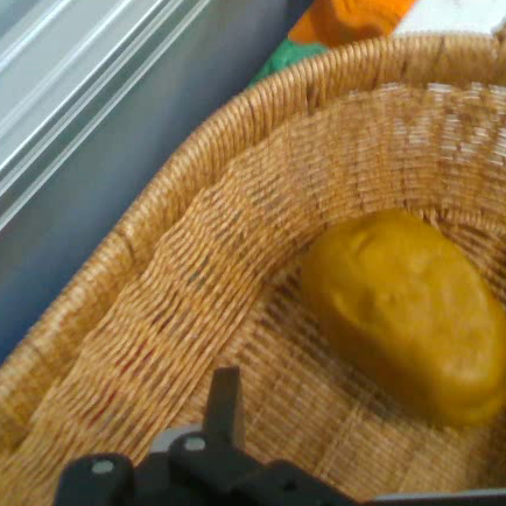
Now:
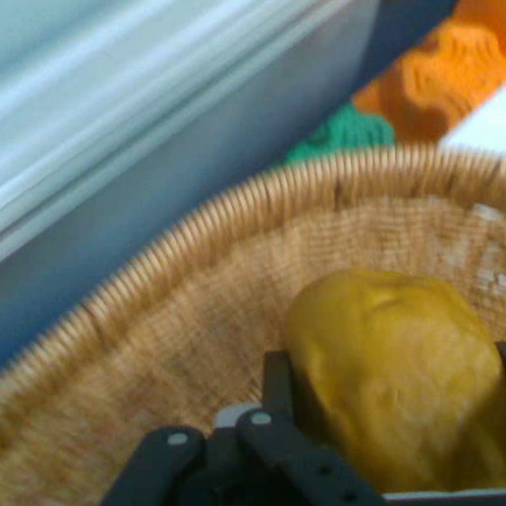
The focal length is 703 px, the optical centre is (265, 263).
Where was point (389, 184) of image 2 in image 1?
[353, 79]
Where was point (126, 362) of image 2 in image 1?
[153, 279]
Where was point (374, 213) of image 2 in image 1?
[344, 108]
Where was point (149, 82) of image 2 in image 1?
[103, 43]
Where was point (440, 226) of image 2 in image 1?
[402, 109]
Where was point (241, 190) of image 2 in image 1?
[229, 108]
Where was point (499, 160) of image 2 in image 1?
[442, 36]
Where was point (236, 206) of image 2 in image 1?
[227, 124]
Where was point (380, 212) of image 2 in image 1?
[348, 106]
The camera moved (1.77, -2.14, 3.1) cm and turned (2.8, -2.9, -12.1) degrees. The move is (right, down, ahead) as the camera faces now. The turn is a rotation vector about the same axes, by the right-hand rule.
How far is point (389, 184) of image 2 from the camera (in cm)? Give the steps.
Match in image 1: (353, 79)
Lens distortion: small
Without the rotation = (353, 79) rotated by (-2.8, 2.9, 12.1) degrees = (421, 140)
Parallax in y = 140 - 184 = -44 px
Pixels from centre = 140 - 263 = -123 px
Depth = (focal length * move down - pixels from centre * move ahead) / parallax = (703 * (-2.14) - (-123) * 3.1) / (-44) = (-1504.42 - (-381.3)) / (-44) = -1123.12 / (-44) = 25.5 cm
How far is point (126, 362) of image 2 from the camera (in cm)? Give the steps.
Match in image 1: (153, 279)
Lens distortion: small
Without the rotation = (153, 279) rotated by (-2.8, 2.9, 12.1) degrees = (184, 293)
Parallax in y = 293 - 362 = -69 px
Pixels from centre = 293 - 263 = 30 px
Depth = (focal length * move down - pixels from centre * move ahead) / parallax = (703 * (-2.14) - 30 * 3.1) / (-69) = (-1504.42 - 93) / (-69) = -1597.42 / (-69) = 23.2 cm
